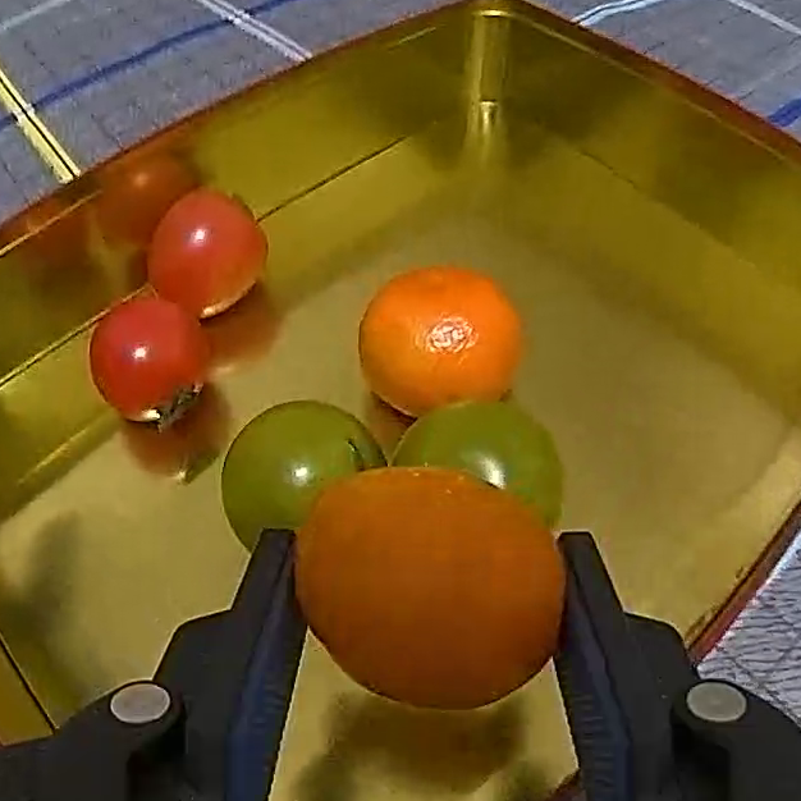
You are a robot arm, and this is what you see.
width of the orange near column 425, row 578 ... 0.035 m
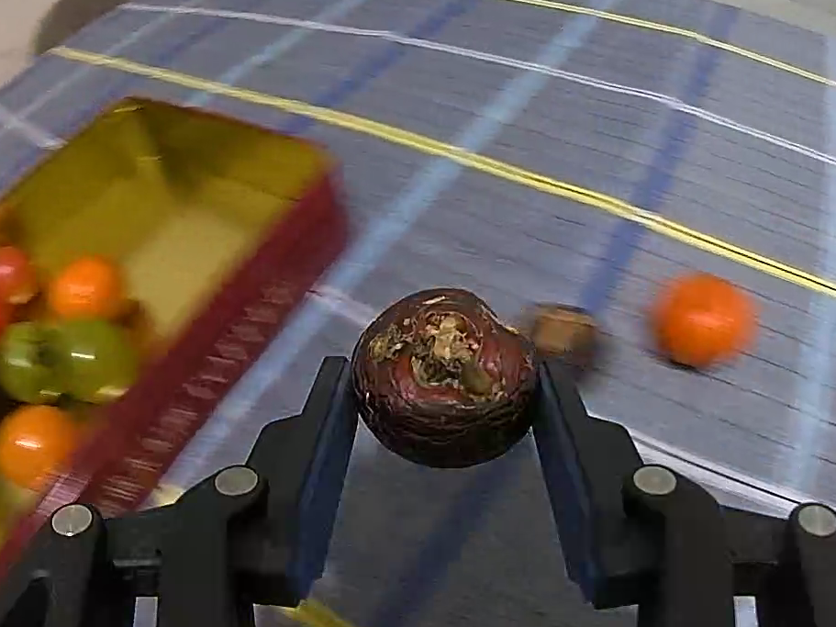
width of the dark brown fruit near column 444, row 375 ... 0.036 m
